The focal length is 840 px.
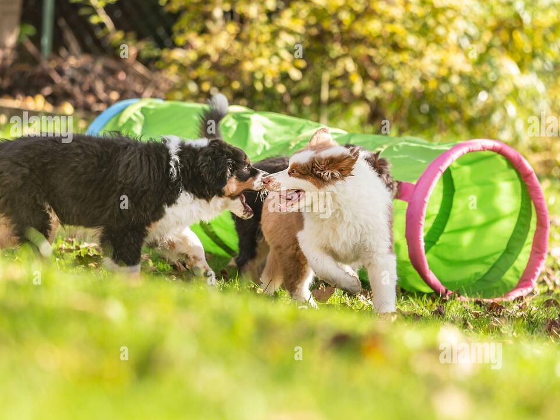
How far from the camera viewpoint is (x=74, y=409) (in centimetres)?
200

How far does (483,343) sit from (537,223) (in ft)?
9.63

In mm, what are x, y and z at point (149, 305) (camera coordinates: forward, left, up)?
(2758, 427, -311)

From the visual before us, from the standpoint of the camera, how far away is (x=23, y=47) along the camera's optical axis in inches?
483

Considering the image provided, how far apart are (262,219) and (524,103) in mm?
7091

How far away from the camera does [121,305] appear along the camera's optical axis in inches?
106

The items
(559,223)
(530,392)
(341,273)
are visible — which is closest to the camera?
(530,392)

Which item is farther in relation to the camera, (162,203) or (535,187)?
(535,187)

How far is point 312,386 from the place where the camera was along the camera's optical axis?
7.42 feet

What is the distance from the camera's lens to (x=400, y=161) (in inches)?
241

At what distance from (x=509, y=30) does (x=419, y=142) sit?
546cm

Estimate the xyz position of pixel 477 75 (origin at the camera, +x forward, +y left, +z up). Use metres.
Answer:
(10.94, -2.56, 1.74)

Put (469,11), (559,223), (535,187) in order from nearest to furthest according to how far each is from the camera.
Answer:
1. (535,187)
2. (559,223)
3. (469,11)

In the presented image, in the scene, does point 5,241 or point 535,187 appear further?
point 535,187

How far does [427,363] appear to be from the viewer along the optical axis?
8.60ft

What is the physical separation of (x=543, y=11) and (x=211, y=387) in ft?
33.2

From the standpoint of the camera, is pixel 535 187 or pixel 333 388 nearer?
pixel 333 388

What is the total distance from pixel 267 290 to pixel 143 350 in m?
3.04

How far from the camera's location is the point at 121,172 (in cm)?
492

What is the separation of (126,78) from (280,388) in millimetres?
9819

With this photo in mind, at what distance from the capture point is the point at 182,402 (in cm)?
209

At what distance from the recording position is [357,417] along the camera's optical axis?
2.14 metres

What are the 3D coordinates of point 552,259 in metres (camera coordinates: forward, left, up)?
(7.21, -2.35, -0.43)
